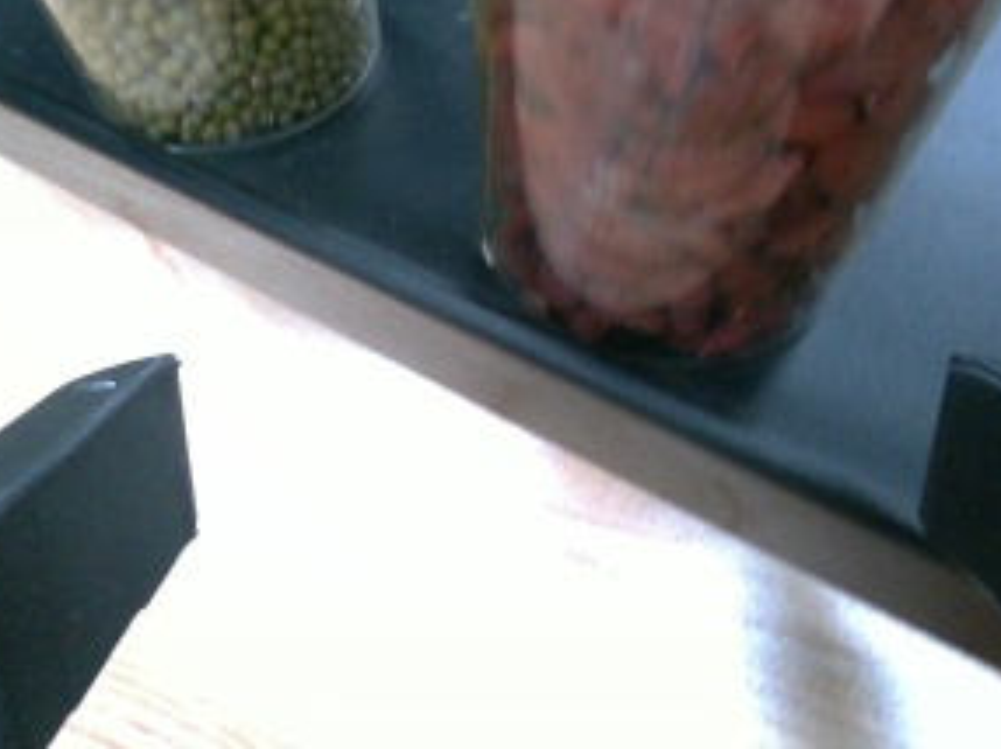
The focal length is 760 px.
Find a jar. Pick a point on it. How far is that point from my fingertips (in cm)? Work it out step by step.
Where the fingertips would meet: at (552, 372), depth ≈ 11.2 cm
Jar: at (208, 5), depth ≈ 12.9 cm
Ahead = object depth − fingertip depth = 12.9 − 11.2 = 1.7 cm
Right of the fingertips ≈ -5.7 cm
Down from the fingertips ≈ -6.2 cm
Straight-line distance = √(ahead² + right² + down²) = √(1.7² + (-5.7)² + (-6.2)²) = 8.6 cm
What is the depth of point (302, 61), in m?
0.145
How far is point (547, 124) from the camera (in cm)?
9.7
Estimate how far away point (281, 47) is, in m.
0.140
